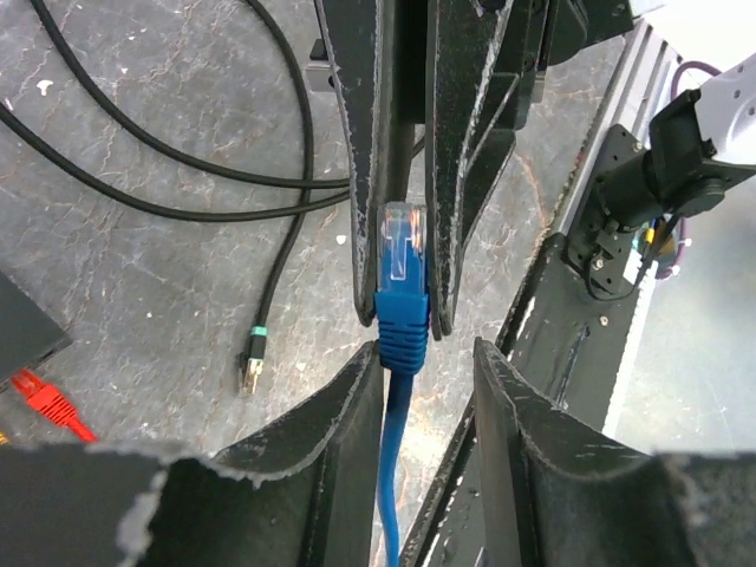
Operator: How far does the TCP still need to travel forward to reach the level of the red plug at <46, 401> in m?
Robot: 0.040 m
Operator: Side offset from my fingertips to the red plug at <46, 401> in m?
Robot: 0.198 m to the left
